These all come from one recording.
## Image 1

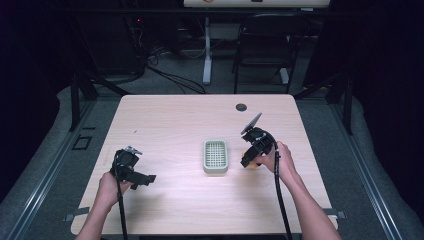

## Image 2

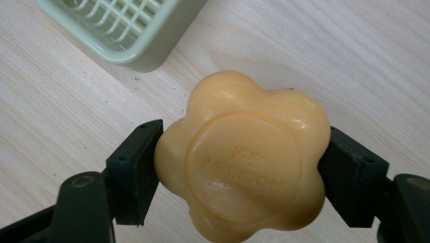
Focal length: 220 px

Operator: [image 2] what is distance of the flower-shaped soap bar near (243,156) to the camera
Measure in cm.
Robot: 7
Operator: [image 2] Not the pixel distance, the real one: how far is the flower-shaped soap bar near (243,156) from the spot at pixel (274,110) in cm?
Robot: 2
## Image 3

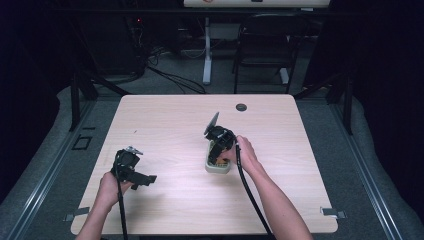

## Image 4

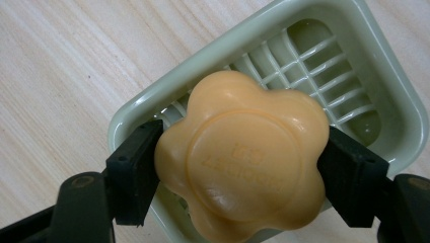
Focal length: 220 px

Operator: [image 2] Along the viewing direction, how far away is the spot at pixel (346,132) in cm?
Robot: 15
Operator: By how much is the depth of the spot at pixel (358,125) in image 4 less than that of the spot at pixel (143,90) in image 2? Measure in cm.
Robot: 5
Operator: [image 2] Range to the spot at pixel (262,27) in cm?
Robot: 15
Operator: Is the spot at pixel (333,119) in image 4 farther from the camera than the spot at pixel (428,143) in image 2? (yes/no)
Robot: No
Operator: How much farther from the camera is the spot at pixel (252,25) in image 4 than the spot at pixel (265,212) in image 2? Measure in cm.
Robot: 3
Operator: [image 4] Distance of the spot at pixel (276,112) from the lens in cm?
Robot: 7
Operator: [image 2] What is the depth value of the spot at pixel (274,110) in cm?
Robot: 7
